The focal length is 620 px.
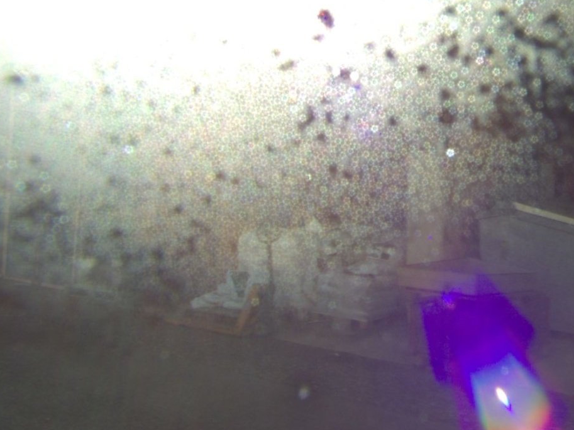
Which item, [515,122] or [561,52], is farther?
[515,122]

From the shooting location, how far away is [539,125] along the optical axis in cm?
1877

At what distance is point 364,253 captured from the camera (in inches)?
297

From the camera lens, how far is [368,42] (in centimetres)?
1397

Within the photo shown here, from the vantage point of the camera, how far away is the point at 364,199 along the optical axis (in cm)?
1031

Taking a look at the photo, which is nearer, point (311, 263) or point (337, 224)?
point (311, 263)

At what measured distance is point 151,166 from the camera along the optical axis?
975cm

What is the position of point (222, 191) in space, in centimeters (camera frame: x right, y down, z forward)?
(-85, -32, 871)

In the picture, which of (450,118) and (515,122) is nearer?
(515,122)

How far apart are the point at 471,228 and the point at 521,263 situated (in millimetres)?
936

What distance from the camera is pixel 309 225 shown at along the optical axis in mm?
8131

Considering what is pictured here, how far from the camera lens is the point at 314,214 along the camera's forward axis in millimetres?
9412

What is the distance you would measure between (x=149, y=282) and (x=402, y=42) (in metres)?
8.14

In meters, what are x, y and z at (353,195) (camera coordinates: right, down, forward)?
(1.10, -0.31, 10.09)

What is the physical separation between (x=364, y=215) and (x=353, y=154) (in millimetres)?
1037

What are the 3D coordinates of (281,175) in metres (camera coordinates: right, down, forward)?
(-0.05, -0.54, 8.83)

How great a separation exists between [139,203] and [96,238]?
2.85 metres

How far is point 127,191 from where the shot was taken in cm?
1183

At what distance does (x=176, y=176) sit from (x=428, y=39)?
6937mm

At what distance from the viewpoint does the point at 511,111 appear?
18.6 m

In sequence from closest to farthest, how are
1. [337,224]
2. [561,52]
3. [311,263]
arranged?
1. [311,263]
2. [337,224]
3. [561,52]

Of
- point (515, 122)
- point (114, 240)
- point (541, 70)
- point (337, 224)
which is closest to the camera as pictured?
point (337, 224)

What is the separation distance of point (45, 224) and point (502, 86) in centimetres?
1160
